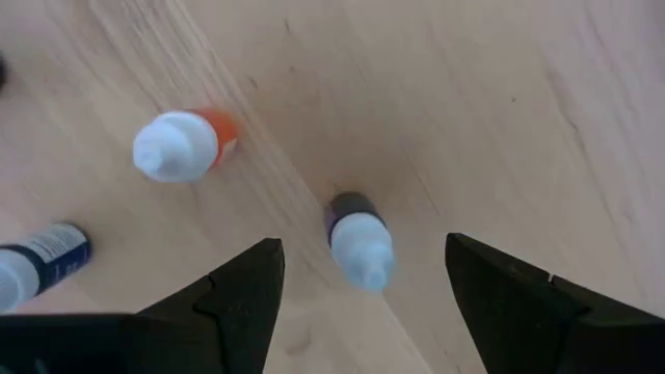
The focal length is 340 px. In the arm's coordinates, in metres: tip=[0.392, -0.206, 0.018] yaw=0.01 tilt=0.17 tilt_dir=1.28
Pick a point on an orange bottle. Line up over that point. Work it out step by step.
Orange bottle: at (183, 145)
Spot straight below the gripper: (366, 245)
Offset right in the picture ≈ -0.047 m
Offset up in the picture ≈ 0.033 m
Picture right, in the arm's axes = (cos(yaw), sin(yaw)) = (cos(0.01), sin(0.01)) = (1.000, 0.010)
Picture up, in the arm's axes = (-sin(yaw), cos(yaw)) = (-0.010, 1.000)
Move = offset right × picture right + offset up × picture up = -0.047 × (1.000, 0.010) + 0.033 × (-0.010, 1.000) = (-0.047, 0.033) m
Target = tip + move = (0.392, -0.206) + (-0.047, 0.033) = (0.345, -0.173) m
Distance to move = √((-0.047)² + 0.033²) = 0.057 m
Lined up before the move (within 0.02 m)? 0.057 ≥ 0.02, so no
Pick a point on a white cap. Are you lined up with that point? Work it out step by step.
White cap: at (357, 241)
Spot straight below the gripper: (366, 245)
Offset right in the picture ≈ -0.005 m
Offset up in the picture ≈ 0.007 m
Picture right, in the arm's axes = (cos(yaw), sin(yaw)) = (cos(0.01), sin(0.01)) = (1.000, 0.010)
Picture up, in the arm's axes = (-sin(yaw), cos(yaw)) = (-0.010, 1.000)
Move = offset right × picture right + offset up × picture up = -0.005 × (1.000, 0.010) + 0.007 × (-0.010, 1.000) = (-0.005, 0.007) m
Target = tip + move = (0.392, -0.206) + (-0.005, 0.007) = (0.387, -0.199) m
Distance to move = √((-0.005)² + 0.007²) = 0.009 m
Lined up (within 0.02 m)? 0.009 < 0.02, so yes
